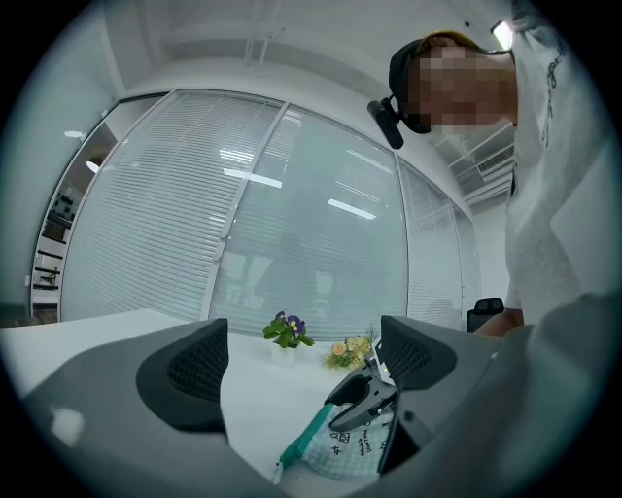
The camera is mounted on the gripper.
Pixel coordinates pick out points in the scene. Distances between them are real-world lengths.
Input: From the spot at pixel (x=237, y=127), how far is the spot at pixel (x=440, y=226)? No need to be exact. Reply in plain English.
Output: Taking depth into account, the spot at pixel (x=237, y=127) and the spot at pixel (x=440, y=226) are 190 cm apart.
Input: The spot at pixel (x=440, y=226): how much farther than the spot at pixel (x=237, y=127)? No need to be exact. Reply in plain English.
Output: Along the optical axis, the spot at pixel (x=440, y=226) is offset behind the spot at pixel (x=237, y=127) by 48 cm.
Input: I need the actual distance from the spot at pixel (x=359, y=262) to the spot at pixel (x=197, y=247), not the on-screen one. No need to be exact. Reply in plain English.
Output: The straight-line distance between the spot at pixel (x=359, y=262) and the spot at pixel (x=197, y=247) is 77 cm.
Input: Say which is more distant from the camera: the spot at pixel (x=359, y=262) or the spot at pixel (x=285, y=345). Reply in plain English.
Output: Of the spot at pixel (x=359, y=262) and the spot at pixel (x=285, y=345), the camera is farther from the spot at pixel (x=359, y=262).
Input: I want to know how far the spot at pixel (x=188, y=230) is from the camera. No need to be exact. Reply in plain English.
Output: The camera is separated from the spot at pixel (x=188, y=230) by 52 cm.
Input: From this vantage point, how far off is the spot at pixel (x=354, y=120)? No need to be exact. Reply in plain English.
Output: The camera sees the spot at pixel (x=354, y=120) at a depth of 109 cm.
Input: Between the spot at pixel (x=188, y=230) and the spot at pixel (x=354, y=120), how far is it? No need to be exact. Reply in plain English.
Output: A string stretched from the spot at pixel (x=354, y=120) to the spot at pixel (x=188, y=230) would measure 157 cm.
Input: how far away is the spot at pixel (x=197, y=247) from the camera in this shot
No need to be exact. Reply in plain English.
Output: The range from the camera to the spot at pixel (x=197, y=247) is 52 cm.
